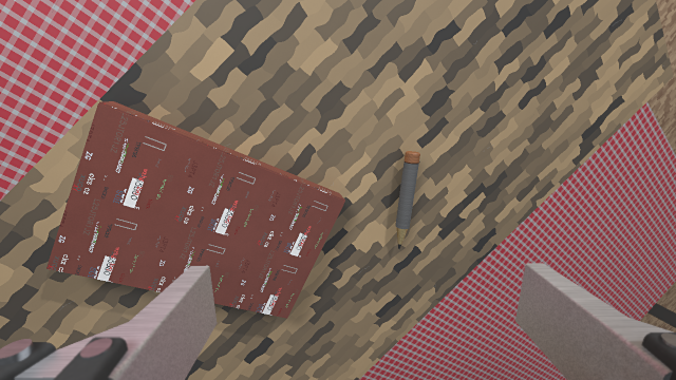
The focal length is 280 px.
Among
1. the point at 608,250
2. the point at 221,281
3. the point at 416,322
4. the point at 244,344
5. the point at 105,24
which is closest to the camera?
the point at 105,24

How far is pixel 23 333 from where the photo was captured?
0.21m

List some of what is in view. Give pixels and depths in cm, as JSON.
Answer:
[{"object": "marker", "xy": [407, 194], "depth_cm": 25.2}, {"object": "book", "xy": [189, 214], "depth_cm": 20.1}]

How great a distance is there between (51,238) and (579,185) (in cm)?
49.8

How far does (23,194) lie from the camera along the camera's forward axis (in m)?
0.19

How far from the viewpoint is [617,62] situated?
0.938 feet

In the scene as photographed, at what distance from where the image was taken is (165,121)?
0.647 ft

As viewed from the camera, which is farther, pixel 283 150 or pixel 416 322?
pixel 416 322

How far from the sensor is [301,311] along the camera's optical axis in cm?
27.4

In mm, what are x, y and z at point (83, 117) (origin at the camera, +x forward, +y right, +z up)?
(185, -166, 47)

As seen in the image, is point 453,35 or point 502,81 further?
point 502,81

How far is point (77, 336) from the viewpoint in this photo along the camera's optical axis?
22.5 cm

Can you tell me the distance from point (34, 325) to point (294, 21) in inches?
11.79

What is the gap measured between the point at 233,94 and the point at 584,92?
337 millimetres

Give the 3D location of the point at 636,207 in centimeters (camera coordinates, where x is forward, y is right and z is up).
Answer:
(36.3, 38.4, -2.2)

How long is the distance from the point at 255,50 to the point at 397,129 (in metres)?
0.13

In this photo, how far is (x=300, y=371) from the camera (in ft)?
0.97

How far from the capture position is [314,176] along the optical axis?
0.24 m
